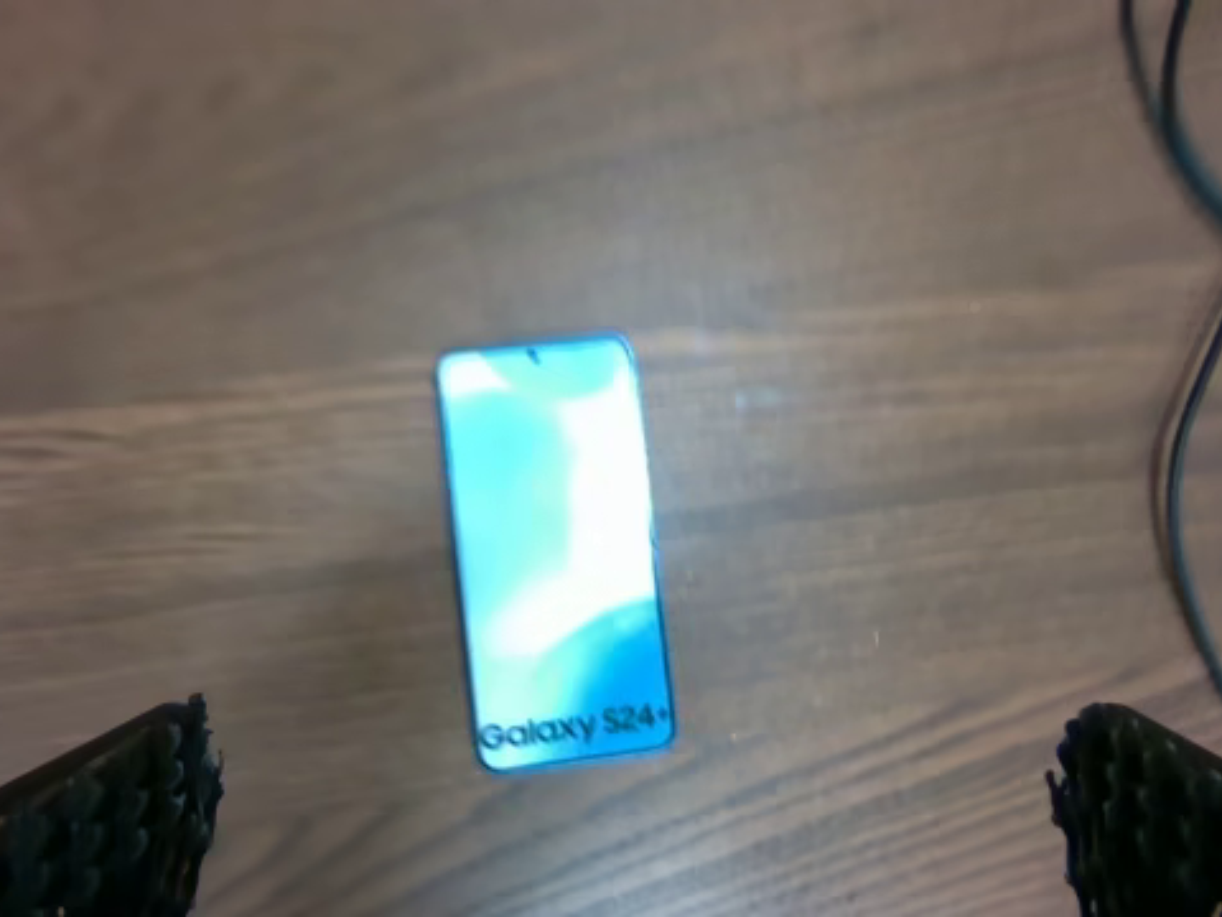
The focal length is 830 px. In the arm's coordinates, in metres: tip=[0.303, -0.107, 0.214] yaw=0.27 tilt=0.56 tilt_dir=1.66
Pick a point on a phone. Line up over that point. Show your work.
Phone: at (556, 546)
Going straight down, the gripper lands at: (550, 600)
Error right in the image: about 0.003 m
Error up in the image: about 0.021 m
Image right, in the arm's axes = (cos(yaw), sin(yaw)) = (cos(0.27), sin(0.27)) = (0.964, 0.267)
Image up, in the arm's axes = (-sin(yaw), cos(yaw)) = (-0.267, 0.964)
Move = error right * image right + error up * image up = 0.003 * (0.964, 0.267) + 0.021 * (-0.267, 0.964) = (-0.003, 0.021) m
Target = tip + move = (0.303, -0.107) + (-0.003, 0.021) = (0.300, -0.086) m
Length of the move = sqrt((-0.003)^2 + 0.021^2) = 0.021 m
Already lined up (within 0.02 m)? 0.021 >= 0.02, so no
